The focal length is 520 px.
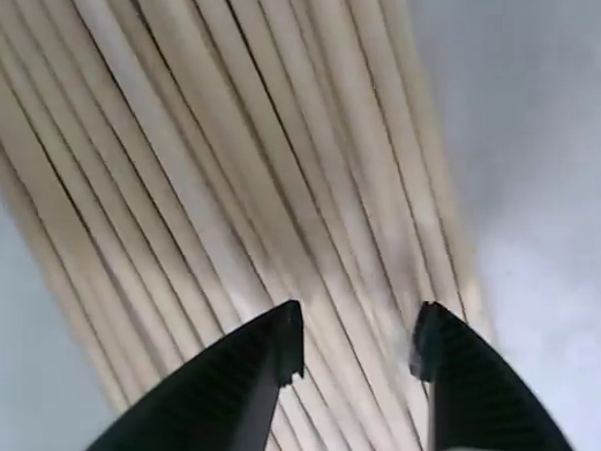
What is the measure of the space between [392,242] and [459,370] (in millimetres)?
53

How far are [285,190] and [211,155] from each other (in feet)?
0.071

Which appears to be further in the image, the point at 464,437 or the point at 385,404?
the point at 385,404

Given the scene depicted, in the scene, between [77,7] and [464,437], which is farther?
[77,7]

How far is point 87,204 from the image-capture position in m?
0.143

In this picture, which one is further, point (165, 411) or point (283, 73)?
point (283, 73)

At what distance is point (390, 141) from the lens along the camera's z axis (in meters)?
0.137

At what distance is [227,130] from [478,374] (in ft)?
0.269

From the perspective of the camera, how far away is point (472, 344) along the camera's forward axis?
4.32 inches

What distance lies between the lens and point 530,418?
8.7cm

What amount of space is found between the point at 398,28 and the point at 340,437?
130 mm

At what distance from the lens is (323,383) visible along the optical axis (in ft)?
0.549

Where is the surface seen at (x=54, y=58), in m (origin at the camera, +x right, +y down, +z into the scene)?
(-0.059, -0.040, 0.128)

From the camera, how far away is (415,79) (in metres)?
0.131

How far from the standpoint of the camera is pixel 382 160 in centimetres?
13.8

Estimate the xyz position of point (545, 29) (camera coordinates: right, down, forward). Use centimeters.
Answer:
(5.9, -4.8, 12.7)

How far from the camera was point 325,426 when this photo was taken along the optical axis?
6.87 inches

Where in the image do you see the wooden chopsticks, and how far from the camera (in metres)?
(181,111), 0.133 metres
